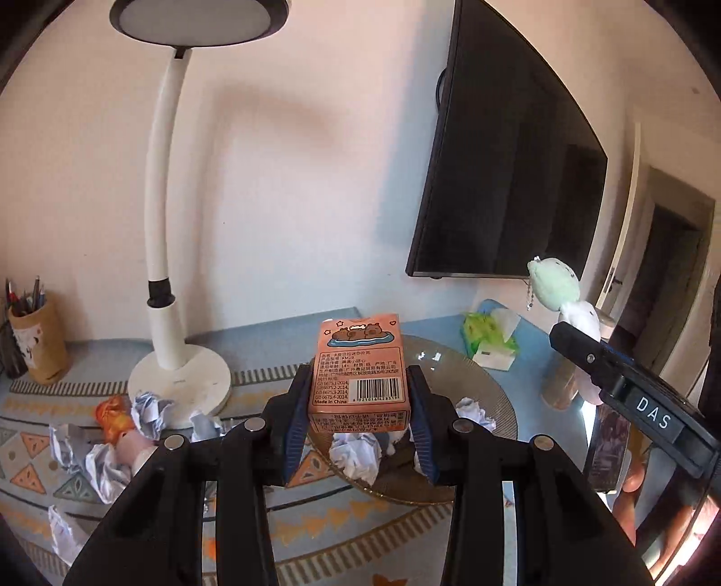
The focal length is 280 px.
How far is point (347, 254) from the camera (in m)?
0.470
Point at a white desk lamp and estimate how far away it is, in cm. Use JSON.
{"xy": [184, 373], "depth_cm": 32.2}
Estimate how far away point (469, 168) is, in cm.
37.6
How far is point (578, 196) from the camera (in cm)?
60.0
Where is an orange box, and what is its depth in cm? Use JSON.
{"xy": [359, 391], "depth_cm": 10.4}
